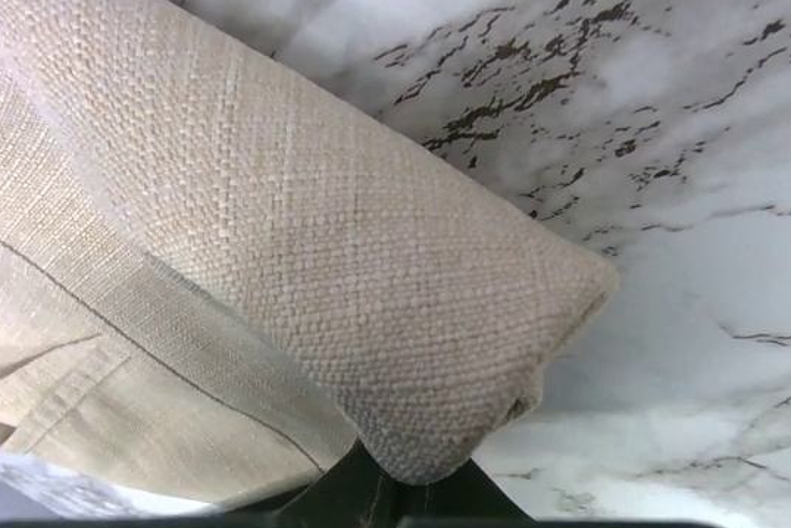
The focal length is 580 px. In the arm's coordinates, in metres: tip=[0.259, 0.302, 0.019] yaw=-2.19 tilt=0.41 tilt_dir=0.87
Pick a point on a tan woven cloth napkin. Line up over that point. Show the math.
Tan woven cloth napkin: at (219, 265)
Spot straight below the gripper: (425, 400)
Error right in the picture: about -0.016 m
Error up in the picture: about 0.069 m
Picture right, in the arm's axes = (cos(yaw), sin(yaw)) = (cos(-2.19), sin(-2.19)) = (-0.580, -0.814)
Picture up, in the arm's axes = (-sin(yaw), cos(yaw)) = (0.814, -0.580)
Move = error right * picture right + error up * picture up = -0.016 * (-0.580, -0.814) + 0.069 * (0.814, -0.580) = (0.065, -0.027) m
Target = tip + move = (0.259, 0.302) + (0.065, -0.027) = (0.324, 0.275) m
Length of the move = sqrt(0.065^2 + (-0.027)^2) = 0.070 m
Lined up before the move (within 0.02 m)? 0.070 >= 0.02, so no
